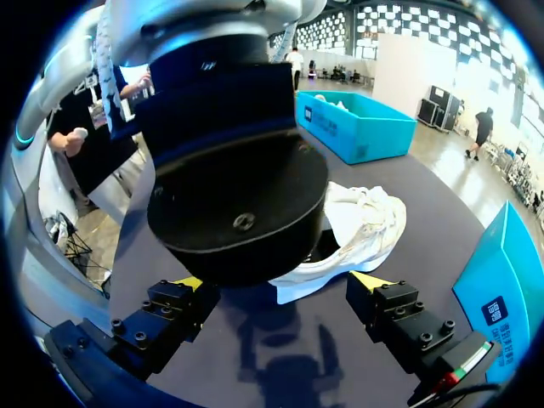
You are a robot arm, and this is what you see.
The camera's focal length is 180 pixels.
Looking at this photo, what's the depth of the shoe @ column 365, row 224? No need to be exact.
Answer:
Around 18 cm
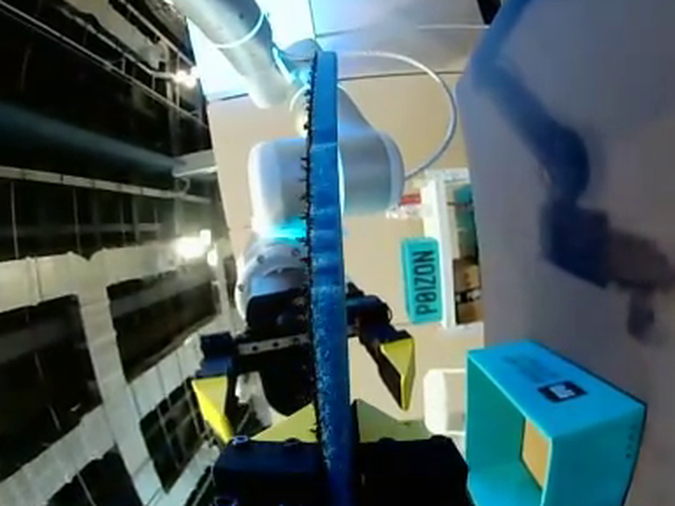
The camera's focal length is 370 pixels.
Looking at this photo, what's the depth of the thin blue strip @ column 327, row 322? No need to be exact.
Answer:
Around 8 cm
